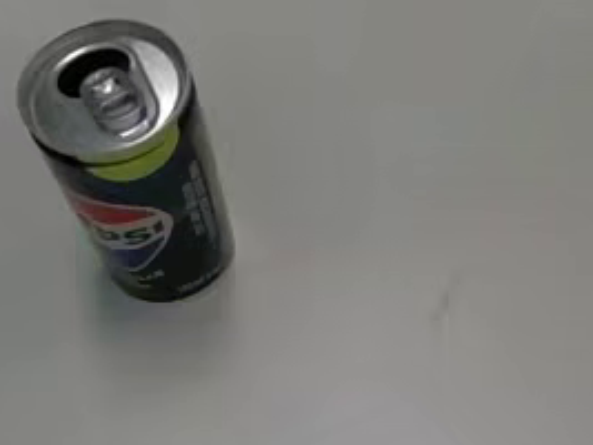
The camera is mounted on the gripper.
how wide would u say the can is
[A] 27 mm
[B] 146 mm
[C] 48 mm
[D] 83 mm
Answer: [C] 48 mm
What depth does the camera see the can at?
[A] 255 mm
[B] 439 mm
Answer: [A] 255 mm
